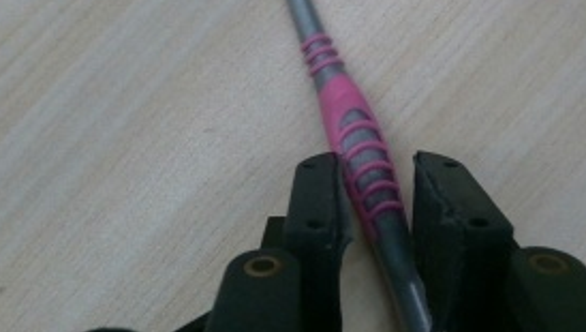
Operator: what depth is the toothbrush seen at [315, 52] at
Options: 5.7 cm | 11.5 cm
Robot: 11.5 cm
Operator: Depth estimate for the surface at [78, 114], please.
Options: 27.5 cm | 18.5 cm | 12.4 cm
Robot: 12.4 cm
Operator: For the log: distance between the surface at [306, 16] and the toothbrush seen at [315, 52]?
Robot: 1.0 cm.
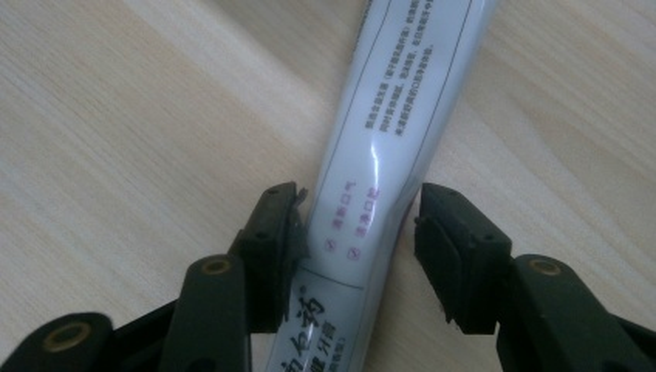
Operator: what depth is the white toothpaste tube seen at [392, 123] at
Options: 5.7 cm | 10.3 cm
Robot: 10.3 cm
Operator: Depth estimate for the surface at [443, 95], please.
Options: 10.3 cm | 19.8 cm | 37.9 cm
Robot: 10.3 cm
Operator: For the log: distance between the white toothpaste tube seen at [392, 123] and the surface at [443, 95]?
Robot: 1.8 cm.
